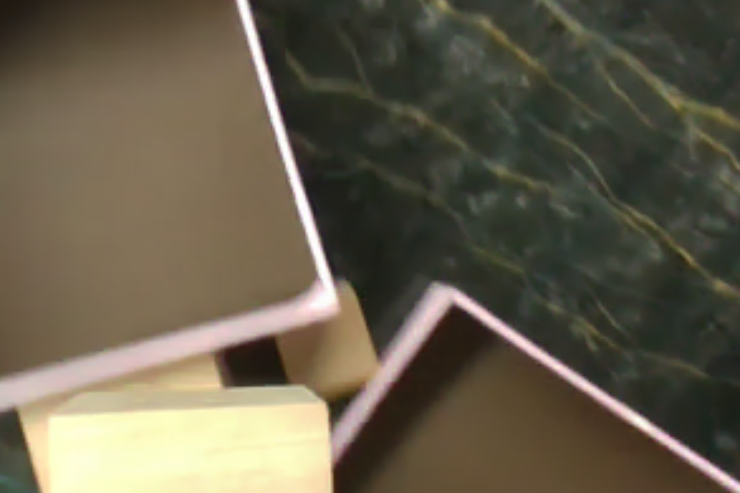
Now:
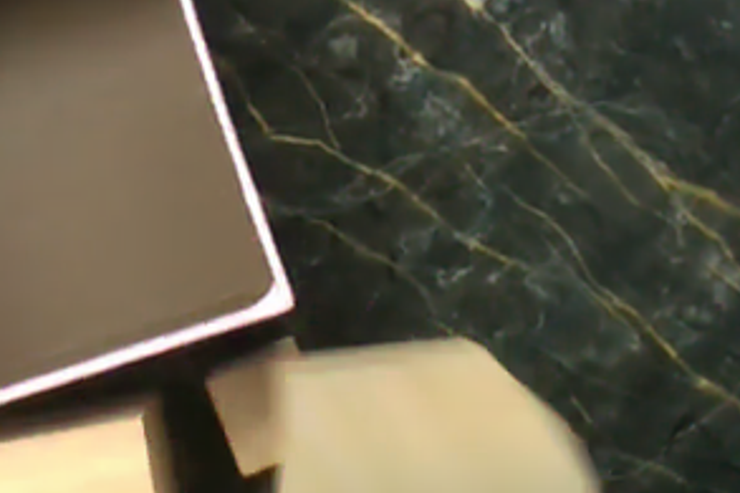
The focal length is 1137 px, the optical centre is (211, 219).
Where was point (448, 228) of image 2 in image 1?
[477, 157]
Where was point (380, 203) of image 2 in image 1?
[412, 139]
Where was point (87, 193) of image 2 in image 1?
[141, 143]
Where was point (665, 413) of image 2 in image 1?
[686, 314]
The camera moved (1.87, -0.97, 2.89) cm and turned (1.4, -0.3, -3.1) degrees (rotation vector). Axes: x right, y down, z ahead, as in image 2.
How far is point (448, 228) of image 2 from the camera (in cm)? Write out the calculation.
Match in image 1: (477, 157)
Lens distortion: small
Corrected for the turn = (477, 157) rotated by (-1.4, 0.3, 3.1) degrees = (485, 199)
Shift in x = 485 - 448 = 37 px
Pixels from centre = 485 - 211 = 274 px
Depth = (focal length × move right - pixels from centre × move ahead) / shift = (1137 × 1.87 - 274 × 2.89) / 37 = (2126.19 - 791.86) / 37 = 1334.33 / 37 = 36.1 cm
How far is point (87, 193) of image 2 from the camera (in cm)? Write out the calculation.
Match in image 1: (141, 143)
Lens distortion: small
Corrected for the turn = (141, 143) rotated by (-1.4, 0.3, 3.1) degrees = (151, 167)
Shift in x = 151 - 87 = 64 px
Pixels from centre = 151 - 211 = -60 px
Depth = (focal length × move right - pixels from centre × move ahead) / shift = (1137 × 1.87 - (-60) × 2.89) / 64 = (2126.19 - (-173.4)) / 64 = 2299.59 / 64 = 35.9 cm
